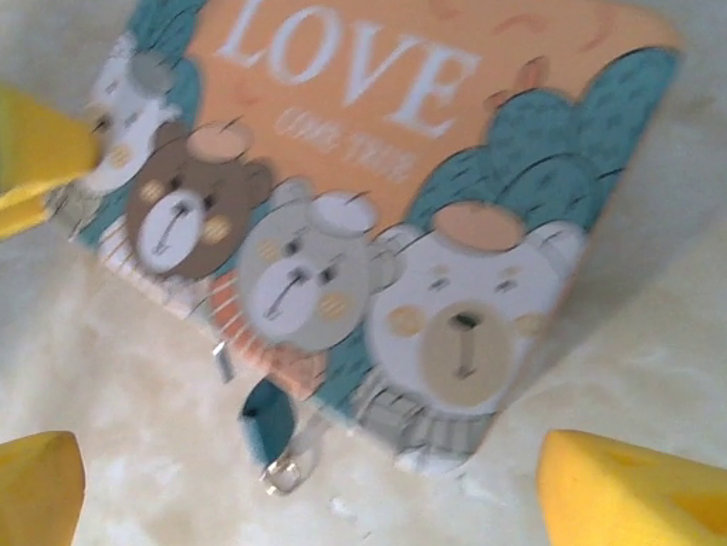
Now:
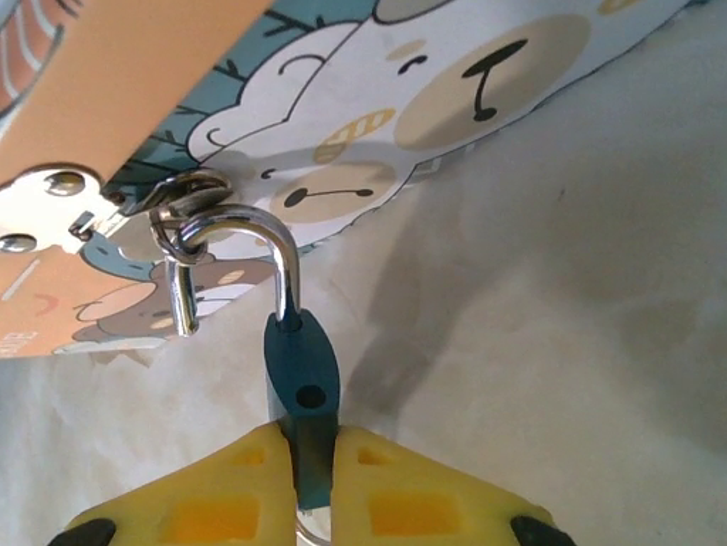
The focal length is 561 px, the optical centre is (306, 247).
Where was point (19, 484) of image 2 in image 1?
[29, 382]
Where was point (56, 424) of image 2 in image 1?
[88, 336]
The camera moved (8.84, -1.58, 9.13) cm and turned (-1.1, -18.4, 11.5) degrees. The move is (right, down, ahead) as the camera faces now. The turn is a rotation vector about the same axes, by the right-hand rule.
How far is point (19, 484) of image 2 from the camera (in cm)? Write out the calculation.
Match in image 1: (29, 382)
Lens distortion: small
Without the rotation = (29, 382) rotated by (1.1, 18.4, -11.5) degrees = (255, 390)
Disparity in x = 255 - 19 = 236 px
Pixels from centre = 255 - 306 = -51 px
Depth = (focal length * move right - pixels from centre * move ahead) / disparity = (561 * 8.84 - (-51) * 9.13) / 236 = (4959.24 - (-465.63)) / 236 = 5424.87 / 236 = 23.0 cm
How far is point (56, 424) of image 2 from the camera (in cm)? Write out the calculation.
Match in image 1: (88, 336)
Lens distortion: small
Without the rotation = (88, 336) rotated by (1.1, 18.4, -11.5) degrees = (297, 341)
Disparity in x = 297 - 56 = 241 px
Pixels from centre = 297 - 306 = -9 px
Depth = (focal length * move right - pixels from centre * move ahead) / disparity = (561 * 8.84 - (-9) * 9.13) / 241 = (4959.24 - (-82.17)) / 241 = 5041.41 / 241 = 20.9 cm
